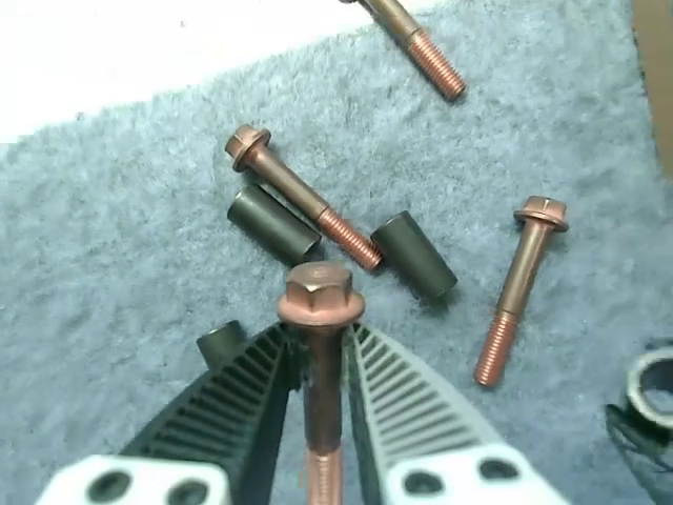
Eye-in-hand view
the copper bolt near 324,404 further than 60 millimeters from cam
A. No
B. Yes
B.
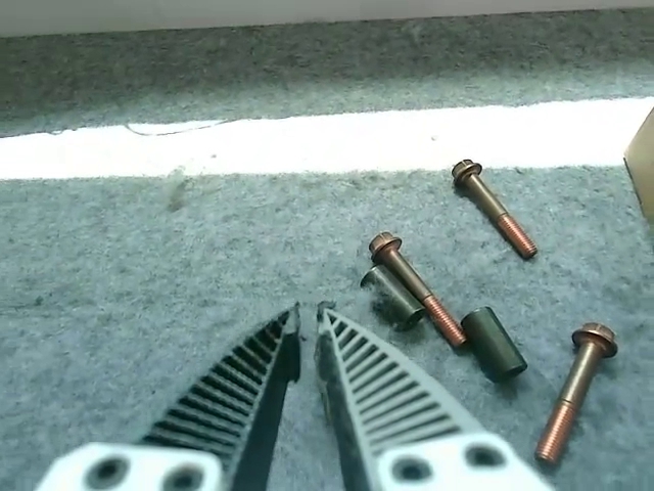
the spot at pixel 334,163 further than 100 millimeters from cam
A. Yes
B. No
A.
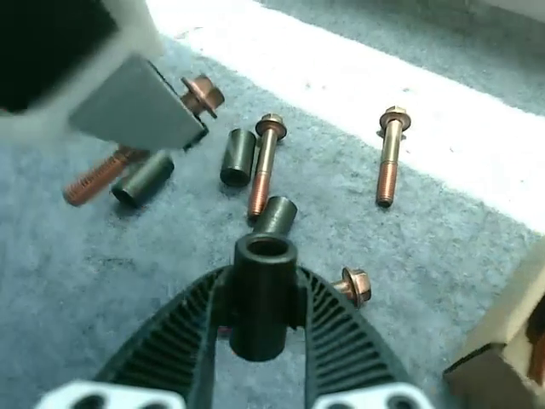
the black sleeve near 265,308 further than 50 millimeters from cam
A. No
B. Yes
B.
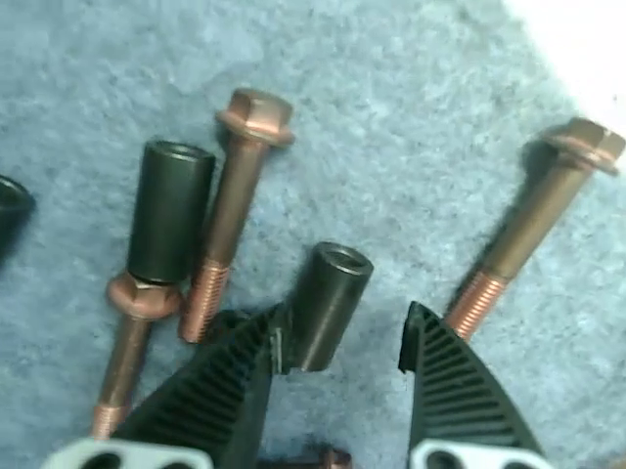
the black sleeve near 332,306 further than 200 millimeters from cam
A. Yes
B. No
B.
